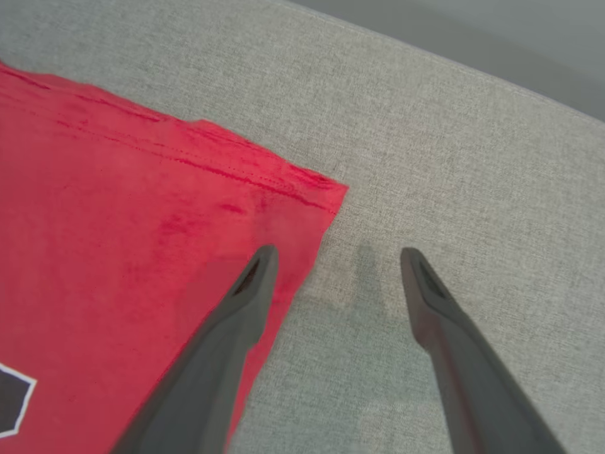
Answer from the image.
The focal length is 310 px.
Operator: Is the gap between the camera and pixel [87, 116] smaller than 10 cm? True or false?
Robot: false
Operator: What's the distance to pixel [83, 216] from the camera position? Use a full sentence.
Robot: The image puts pixel [83, 216] at a depth of 16.6 cm.
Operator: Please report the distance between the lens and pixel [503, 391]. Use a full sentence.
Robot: Pixel [503, 391] has a depth from the camera of 5.8 cm.
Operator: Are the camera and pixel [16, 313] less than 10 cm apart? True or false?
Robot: false
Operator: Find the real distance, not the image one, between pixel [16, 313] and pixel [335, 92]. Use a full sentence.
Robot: Going straight from pixel [16, 313] to pixel [335, 92] covers 20.6 cm.
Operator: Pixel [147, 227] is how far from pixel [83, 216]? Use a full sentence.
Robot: Taking depth into account, pixel [83, 216] and pixel [147, 227] are 3.3 cm apart.
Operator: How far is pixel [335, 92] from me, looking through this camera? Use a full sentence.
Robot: Pixel [335, 92] lies at roughly 17.8 cm from the camera.
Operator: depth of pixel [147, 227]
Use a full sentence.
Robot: The distance from the camera to pixel [147, 227] is 16.6 cm.
